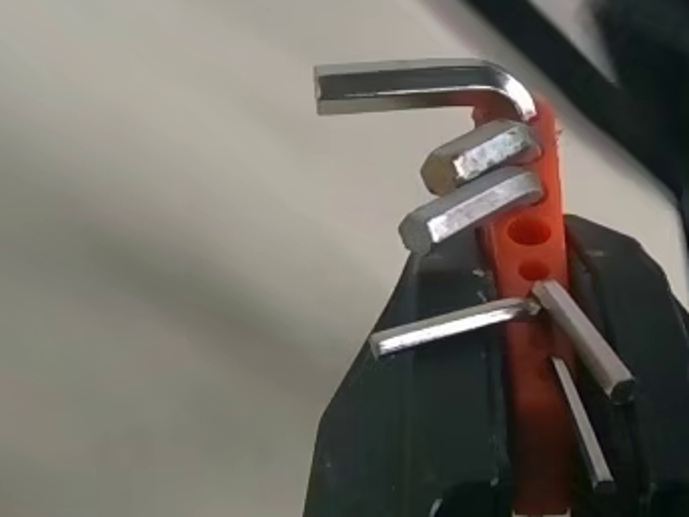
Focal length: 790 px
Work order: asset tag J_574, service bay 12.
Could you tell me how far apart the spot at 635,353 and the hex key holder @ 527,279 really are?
16 mm
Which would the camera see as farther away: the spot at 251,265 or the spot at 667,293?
the spot at 251,265
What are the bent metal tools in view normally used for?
Turning hex socket screws
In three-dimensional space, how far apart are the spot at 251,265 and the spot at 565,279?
159 mm
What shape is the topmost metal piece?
It's L-shaped, with a rounded bend at one end.
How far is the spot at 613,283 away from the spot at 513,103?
25 mm
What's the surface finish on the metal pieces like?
Shiny, with flat facets
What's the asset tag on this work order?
The asset tag is J_574.
